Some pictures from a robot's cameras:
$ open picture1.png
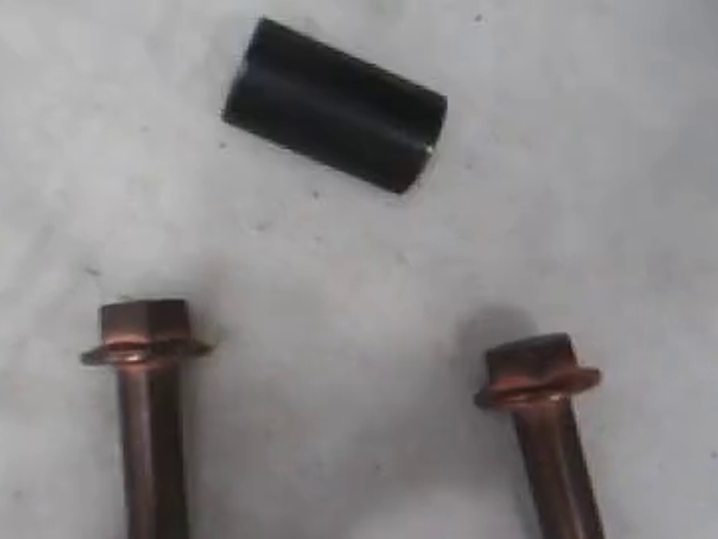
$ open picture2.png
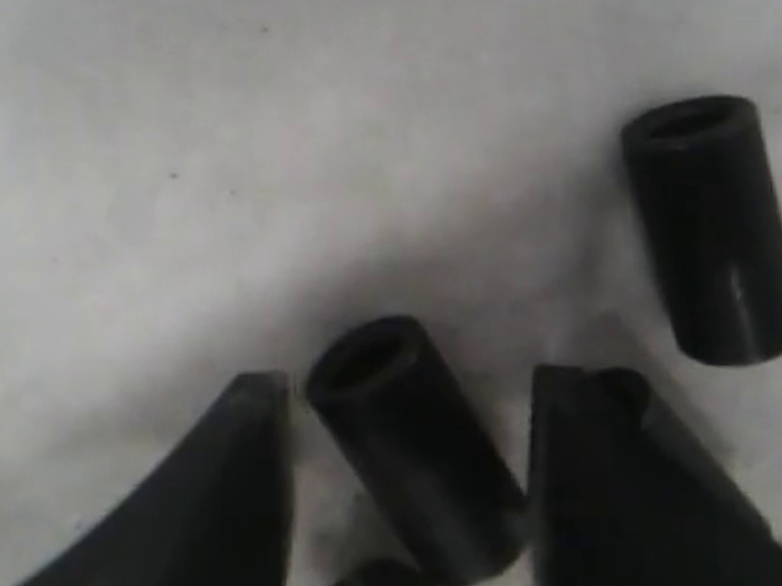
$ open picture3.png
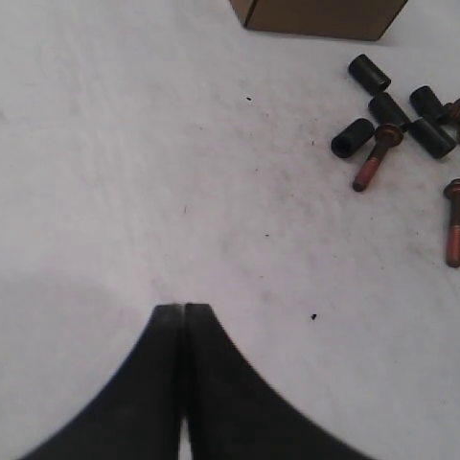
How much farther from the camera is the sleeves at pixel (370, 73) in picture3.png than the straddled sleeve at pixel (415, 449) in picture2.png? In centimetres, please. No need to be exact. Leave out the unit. 27
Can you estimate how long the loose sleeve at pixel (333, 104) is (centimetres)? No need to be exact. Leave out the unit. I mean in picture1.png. 3
